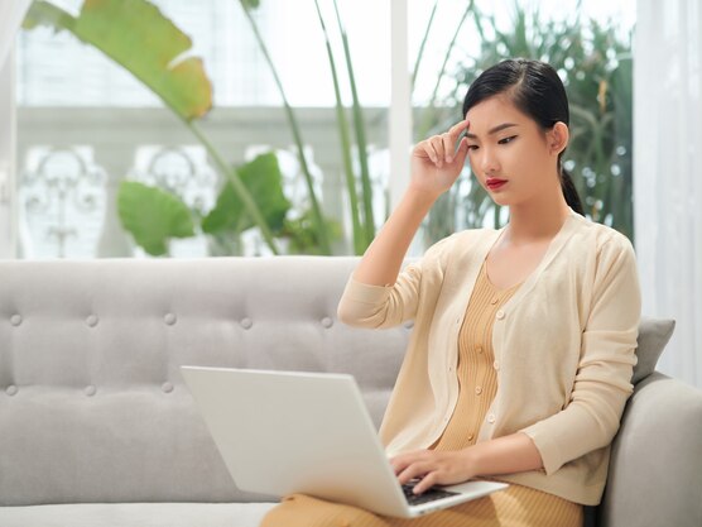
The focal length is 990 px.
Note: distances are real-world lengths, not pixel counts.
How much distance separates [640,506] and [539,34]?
239cm

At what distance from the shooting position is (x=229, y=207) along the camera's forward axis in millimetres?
3598

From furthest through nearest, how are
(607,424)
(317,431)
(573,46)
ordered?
(573,46) → (607,424) → (317,431)

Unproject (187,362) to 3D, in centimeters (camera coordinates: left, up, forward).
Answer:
(36, -22, 221)

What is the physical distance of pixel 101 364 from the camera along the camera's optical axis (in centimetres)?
221

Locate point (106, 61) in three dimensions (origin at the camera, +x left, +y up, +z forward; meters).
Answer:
(0.89, 0.74, 3.61)

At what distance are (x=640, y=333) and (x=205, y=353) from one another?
0.96m

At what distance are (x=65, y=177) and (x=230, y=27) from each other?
0.81 metres

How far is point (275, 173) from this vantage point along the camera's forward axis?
3606 millimetres

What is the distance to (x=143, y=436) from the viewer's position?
7.06ft

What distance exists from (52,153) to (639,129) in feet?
6.79

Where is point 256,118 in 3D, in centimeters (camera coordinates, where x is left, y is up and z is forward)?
(35, 54, 365)

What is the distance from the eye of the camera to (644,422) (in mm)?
1547

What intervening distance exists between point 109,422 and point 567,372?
1047 millimetres

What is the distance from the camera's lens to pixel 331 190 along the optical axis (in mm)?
3644

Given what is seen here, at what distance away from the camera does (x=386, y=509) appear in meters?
1.36

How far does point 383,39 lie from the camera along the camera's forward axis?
3610 millimetres

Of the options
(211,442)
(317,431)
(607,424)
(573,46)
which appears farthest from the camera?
(573,46)

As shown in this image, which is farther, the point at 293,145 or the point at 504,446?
the point at 293,145

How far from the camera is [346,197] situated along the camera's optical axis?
364cm

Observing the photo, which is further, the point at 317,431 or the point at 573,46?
the point at 573,46

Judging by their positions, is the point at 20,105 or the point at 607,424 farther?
the point at 20,105

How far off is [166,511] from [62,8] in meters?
2.19
